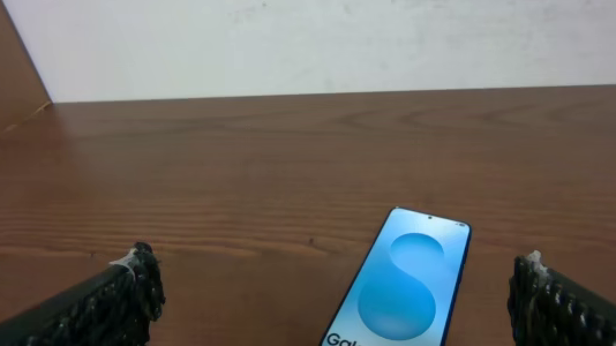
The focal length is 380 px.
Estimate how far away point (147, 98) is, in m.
0.651
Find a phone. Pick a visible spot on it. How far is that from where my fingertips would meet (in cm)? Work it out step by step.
Where the fingertips would meet: at (335, 280), depth ≈ 9.5 cm
Phone: at (390, 320), depth ≈ 25.6 cm
Forward = object depth − fingertip depth = 25.6 − 9.5 = 16.1 cm
Right of the fingertips ≈ 3.6 cm
Down from the fingertips ≈ 8.4 cm
Total distance = √(forward² + right² + down²) = √(16.1² + 3.6² + 8.4²) = 18.5 cm
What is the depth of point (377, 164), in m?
0.437
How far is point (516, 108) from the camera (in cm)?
53.6
